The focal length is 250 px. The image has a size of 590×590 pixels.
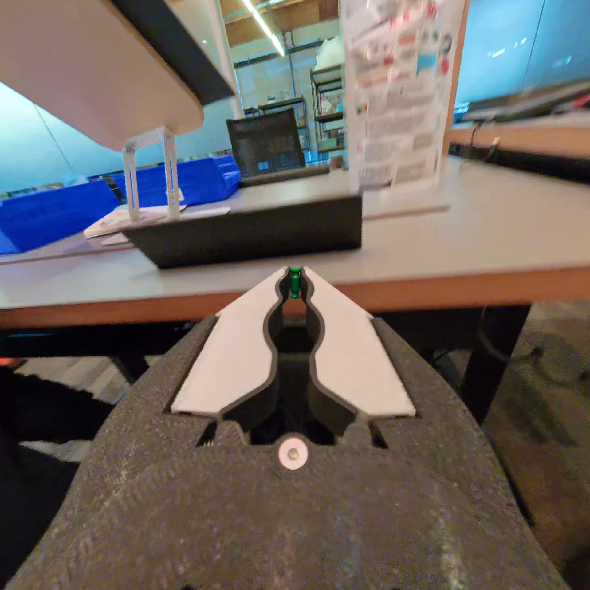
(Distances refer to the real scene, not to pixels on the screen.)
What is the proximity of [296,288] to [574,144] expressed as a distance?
0.437 meters

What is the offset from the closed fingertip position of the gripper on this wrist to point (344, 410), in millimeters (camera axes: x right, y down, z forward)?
(13, 46, -86)

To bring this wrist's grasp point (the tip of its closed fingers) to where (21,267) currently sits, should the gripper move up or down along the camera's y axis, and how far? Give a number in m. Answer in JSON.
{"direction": "up", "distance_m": 0.034}

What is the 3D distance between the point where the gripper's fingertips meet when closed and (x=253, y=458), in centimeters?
11.3

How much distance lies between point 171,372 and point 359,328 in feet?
0.207

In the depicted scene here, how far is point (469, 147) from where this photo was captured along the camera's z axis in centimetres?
56.6

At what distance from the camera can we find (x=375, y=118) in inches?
14.43

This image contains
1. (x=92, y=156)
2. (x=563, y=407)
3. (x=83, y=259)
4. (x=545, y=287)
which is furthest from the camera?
(x=92, y=156)

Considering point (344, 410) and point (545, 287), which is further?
point (545, 287)

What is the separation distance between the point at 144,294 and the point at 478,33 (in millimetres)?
5948

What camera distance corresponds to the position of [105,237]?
53.1 cm

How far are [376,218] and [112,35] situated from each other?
0.382 m

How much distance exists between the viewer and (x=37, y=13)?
28.4 cm

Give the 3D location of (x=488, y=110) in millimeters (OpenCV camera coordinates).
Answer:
(473, -452, 607)

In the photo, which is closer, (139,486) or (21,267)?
(139,486)

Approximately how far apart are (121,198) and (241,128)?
231.0cm

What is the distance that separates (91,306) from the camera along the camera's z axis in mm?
271

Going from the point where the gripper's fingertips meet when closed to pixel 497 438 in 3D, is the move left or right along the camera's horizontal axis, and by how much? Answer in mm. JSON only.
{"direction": "right", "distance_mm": 652}

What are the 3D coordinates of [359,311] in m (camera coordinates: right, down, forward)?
(0.026, 0.006, 0.099)

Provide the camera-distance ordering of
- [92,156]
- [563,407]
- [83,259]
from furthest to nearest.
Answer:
1. [92,156]
2. [563,407]
3. [83,259]

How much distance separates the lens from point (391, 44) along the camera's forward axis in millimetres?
323

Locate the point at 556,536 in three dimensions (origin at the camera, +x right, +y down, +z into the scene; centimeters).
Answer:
(63.6, 58.8, 60.2)

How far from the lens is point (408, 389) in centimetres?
6.9

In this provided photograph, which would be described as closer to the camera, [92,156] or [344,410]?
[344,410]

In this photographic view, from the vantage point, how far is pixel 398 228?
0.297 meters

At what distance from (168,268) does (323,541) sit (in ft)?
1.067

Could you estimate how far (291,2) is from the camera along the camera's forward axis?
180.15 inches
